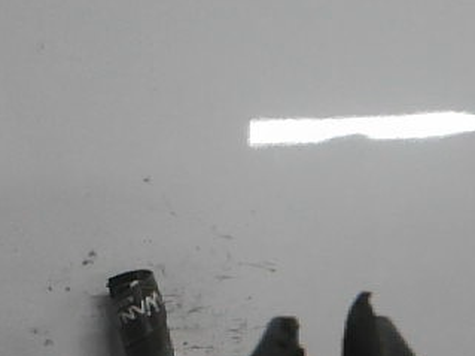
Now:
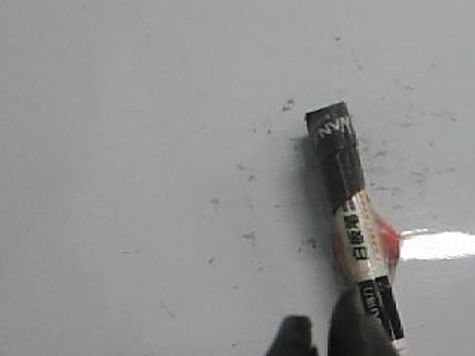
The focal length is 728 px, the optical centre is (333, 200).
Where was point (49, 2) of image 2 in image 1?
out of view
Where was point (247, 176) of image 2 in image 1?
[43, 341]
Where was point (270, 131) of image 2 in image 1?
[68, 289]
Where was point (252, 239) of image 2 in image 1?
out of view
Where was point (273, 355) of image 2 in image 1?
on the gripper
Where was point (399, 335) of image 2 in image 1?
out of view
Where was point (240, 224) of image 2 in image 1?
out of view
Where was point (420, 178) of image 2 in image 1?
[238, 334]
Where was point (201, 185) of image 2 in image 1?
out of view
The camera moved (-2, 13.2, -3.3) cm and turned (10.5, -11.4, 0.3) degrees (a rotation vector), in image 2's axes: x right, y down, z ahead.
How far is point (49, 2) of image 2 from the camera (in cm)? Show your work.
Same point in image 1: out of view, so can't triangulate
Depth ≈ 36.7 cm
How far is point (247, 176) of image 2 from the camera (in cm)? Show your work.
Same point in image 1: (43, 341)
Lens distortion: small
Corrected for the turn = (43, 341) rotated by (-10.5, 11.4, -0.3) degrees = (191, 475)
Parallax in y = 475 - 176 = 299 px
Pixels from centre = 475 - 200 = 275 px
Depth = (focal length × move down - pixels from centre × move ahead) / parallax = (728 × 13.2 - 275 × (-3.3)) / 299 = (9609.6 - (-907.5)) / 299 = 10517.1 / 299 = 35.2 cm
